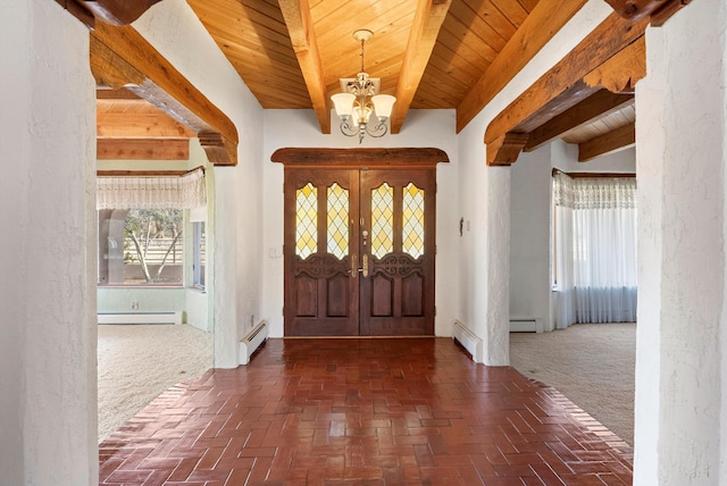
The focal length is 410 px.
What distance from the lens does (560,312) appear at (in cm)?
593

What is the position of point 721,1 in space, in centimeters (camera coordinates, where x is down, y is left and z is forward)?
(-75, -111, 128)

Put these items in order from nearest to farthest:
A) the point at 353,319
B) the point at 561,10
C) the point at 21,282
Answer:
1. the point at 21,282
2. the point at 561,10
3. the point at 353,319

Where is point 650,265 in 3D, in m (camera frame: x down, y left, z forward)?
(0.09, -1.18, 1.70)

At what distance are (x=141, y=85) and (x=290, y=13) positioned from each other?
981mm

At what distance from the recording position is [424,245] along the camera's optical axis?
5336 millimetres

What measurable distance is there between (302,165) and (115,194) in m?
2.99

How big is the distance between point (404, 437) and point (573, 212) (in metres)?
4.95

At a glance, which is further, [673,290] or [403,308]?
[403,308]

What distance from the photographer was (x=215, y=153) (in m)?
3.78

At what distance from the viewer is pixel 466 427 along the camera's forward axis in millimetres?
2787

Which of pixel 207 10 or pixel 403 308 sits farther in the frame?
pixel 403 308

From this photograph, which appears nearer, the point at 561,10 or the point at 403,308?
the point at 561,10

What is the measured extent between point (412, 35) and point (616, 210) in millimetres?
4884

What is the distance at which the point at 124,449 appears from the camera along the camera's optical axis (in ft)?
8.20

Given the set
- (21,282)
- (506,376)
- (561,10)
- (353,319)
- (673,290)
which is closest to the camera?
(21,282)

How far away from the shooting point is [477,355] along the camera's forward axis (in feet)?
13.9

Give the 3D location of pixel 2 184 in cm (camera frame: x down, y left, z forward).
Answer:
(-17, 102, 116)

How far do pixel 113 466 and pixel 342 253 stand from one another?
3398 millimetres

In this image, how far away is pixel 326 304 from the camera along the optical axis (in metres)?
5.30

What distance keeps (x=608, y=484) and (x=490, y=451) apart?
61 cm

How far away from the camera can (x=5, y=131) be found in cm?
116

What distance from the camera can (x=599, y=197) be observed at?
6285mm
